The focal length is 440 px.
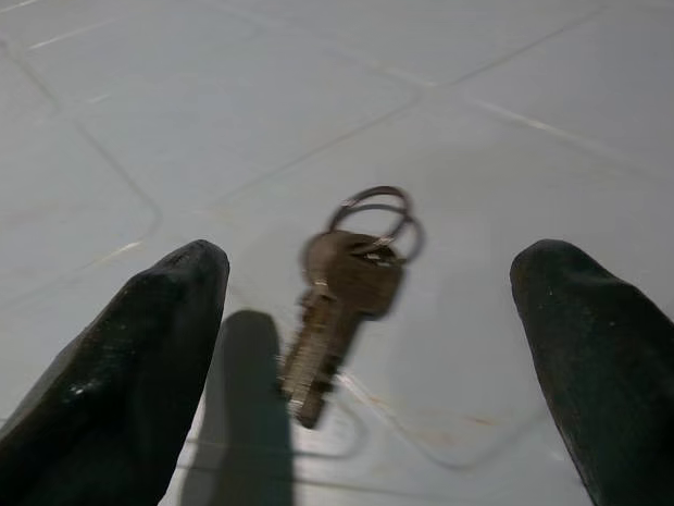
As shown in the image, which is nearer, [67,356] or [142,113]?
[67,356]

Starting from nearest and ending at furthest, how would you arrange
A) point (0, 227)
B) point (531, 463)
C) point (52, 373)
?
point (52, 373)
point (531, 463)
point (0, 227)

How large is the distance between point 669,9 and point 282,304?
0.238 meters

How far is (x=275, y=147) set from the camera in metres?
0.168

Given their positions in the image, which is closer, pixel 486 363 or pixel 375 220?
pixel 486 363

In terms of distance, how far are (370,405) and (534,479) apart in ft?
0.117

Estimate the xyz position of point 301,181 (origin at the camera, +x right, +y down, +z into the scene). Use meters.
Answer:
(-0.012, -0.025, 0.153)

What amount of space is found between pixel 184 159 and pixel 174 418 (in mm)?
121

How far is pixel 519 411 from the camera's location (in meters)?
0.096

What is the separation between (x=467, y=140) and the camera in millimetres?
160

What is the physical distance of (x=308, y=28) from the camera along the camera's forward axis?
24.4cm

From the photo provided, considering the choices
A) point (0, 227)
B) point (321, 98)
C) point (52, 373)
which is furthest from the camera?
point (321, 98)

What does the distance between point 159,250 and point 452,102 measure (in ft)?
0.412

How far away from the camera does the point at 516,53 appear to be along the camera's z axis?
19.8cm

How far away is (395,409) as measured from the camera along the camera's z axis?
99 mm

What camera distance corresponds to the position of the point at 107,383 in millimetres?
58

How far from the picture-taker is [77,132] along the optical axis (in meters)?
0.197

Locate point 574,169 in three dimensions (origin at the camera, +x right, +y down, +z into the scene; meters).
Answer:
(0.079, -0.028, 0.146)

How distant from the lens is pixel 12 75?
0.254 metres

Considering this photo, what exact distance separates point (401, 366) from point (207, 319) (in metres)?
0.047

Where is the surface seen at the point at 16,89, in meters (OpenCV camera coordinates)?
(-0.177, -0.090, 0.239)

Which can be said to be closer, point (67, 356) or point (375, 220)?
point (67, 356)

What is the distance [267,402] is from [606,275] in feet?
0.246
